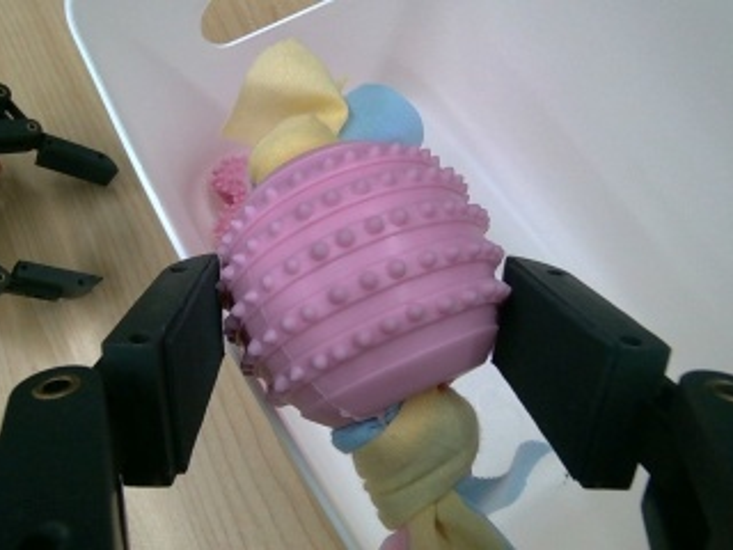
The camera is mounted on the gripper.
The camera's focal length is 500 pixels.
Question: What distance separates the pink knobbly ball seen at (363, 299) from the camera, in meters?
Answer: 0.082

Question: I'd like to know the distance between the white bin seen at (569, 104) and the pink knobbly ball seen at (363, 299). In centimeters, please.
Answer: 19.2

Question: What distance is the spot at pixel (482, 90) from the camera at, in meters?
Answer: 0.270

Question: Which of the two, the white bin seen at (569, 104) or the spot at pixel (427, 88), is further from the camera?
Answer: spot at pixel (427, 88)

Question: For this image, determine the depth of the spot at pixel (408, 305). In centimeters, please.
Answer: 8.1

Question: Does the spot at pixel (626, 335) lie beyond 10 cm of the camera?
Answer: no

